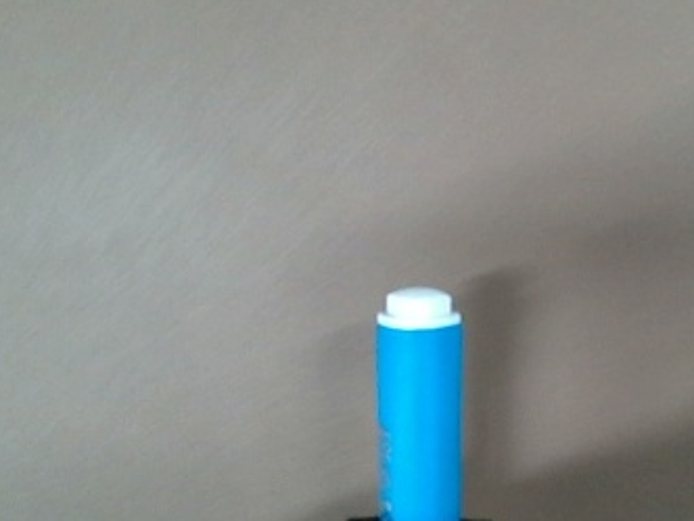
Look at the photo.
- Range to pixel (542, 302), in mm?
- About 177 millimetres
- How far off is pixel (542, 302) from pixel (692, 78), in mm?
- About 59 millimetres
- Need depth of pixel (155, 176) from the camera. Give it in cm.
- About 19.2 centimetres
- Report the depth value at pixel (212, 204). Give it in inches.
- About 7.5 inches
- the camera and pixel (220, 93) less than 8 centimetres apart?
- Nope
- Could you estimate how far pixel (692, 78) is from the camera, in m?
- About 0.167 metres
